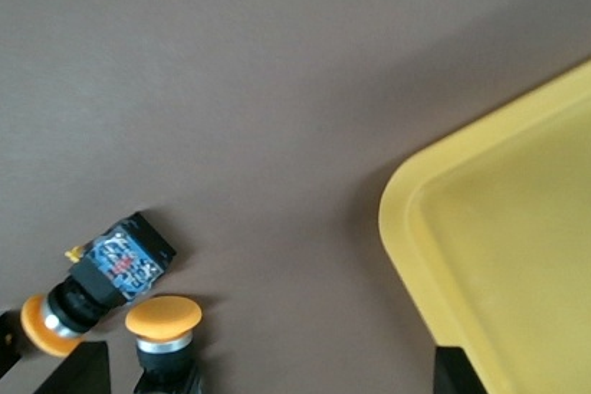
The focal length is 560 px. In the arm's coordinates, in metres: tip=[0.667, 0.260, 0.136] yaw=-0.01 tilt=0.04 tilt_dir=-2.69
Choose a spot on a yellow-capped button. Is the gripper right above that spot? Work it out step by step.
Yellow-capped button: at (164, 318)
Where the gripper would land: (300, 230)
Error right in the image ≈ -0.070 m
Error up in the image ≈ -0.040 m
Image right, in the arm's axes = (cos(yaw), sin(yaw)) = (cos(-0.01), sin(-0.01)) = (1.000, -0.010)
Image up, in the arm's axes = (-sin(yaw), cos(yaw)) = (0.010, 1.000)
Move = error right × image right + error up × image up = -0.070 × (1.000, -0.010) + (-0.040) × (0.010, 1.000) = (-0.070, -0.039) m
Goal = tip + move = (0.667, 0.260) + (-0.070, -0.039) = (0.597, 0.221) m
Length of the move = √((-0.070)² + (-0.039)²) = 0.080 m
Lined up (within 0.02 m)? 0.080 ≥ 0.02, so no
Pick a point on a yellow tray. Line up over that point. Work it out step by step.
Yellow tray: at (577, 239)
Where the gripper would land: (300, 230)
Error right in the image ≈ 0.151 m
Error up in the image ≈ -0.005 m
Image right, in the arm's axes = (cos(yaw), sin(yaw)) = (cos(-0.01), sin(-0.01)) = (1.000, -0.010)
Image up, in the arm's axes = (-sin(yaw), cos(yaw)) = (0.010, 1.000)
Move = error right × image right + error up × image up = 0.151 × (1.000, -0.010) + (-0.005) × (0.010, 1.000) = (0.151, -0.007) m
Goal = tip + move = (0.667, 0.260) + (0.151, -0.007) = (0.818, 0.253) m
Length of the move = √(0.151² + (-0.007)²) = 0.151 m
Already lined up (within 0.02 m)? 0.151 ≥ 0.02, so no
